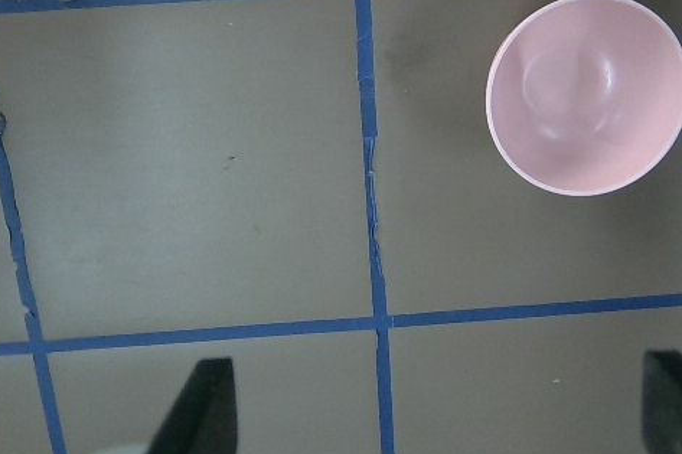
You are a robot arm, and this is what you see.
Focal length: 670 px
Needed: the hand-frame displacement taking the fingertips to the bowl near (587,92).
Right: 11.7 centimeters; up: 5.2 centimeters; forward: 28.2 centimeters
